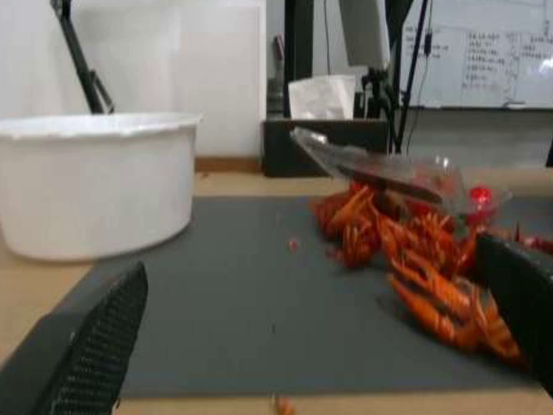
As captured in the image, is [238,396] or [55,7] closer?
[238,396]

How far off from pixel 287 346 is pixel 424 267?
4.67 inches

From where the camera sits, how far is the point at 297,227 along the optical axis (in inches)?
18.11

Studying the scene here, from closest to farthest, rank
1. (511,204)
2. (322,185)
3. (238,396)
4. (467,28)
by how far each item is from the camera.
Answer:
(238,396) → (511,204) → (322,185) → (467,28)

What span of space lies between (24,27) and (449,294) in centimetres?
84.4

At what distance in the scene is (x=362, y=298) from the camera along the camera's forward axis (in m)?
0.301

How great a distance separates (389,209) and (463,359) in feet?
0.618

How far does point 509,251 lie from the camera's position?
0.103 meters

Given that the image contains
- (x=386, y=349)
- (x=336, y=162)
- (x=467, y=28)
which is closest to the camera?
(x=386, y=349)

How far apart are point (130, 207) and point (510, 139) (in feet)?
10.469

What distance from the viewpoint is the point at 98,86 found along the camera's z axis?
67.1 cm

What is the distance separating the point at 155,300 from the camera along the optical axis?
29.9 cm

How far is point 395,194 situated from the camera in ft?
1.328

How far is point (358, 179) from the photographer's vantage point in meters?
0.433

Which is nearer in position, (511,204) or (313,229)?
(313,229)

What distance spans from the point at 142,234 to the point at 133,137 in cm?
7.4

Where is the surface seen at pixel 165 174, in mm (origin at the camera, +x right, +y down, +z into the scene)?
(-106, -24, 380)

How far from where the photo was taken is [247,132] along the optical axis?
78.5 centimetres

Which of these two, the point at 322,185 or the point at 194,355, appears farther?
the point at 322,185

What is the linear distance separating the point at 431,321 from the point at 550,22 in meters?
3.054

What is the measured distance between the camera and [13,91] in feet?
2.583

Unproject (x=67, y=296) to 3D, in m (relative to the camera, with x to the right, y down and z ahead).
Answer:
(-0.164, 0.052, 0.305)

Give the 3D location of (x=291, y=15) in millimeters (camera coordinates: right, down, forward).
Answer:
(36, -342, 955)
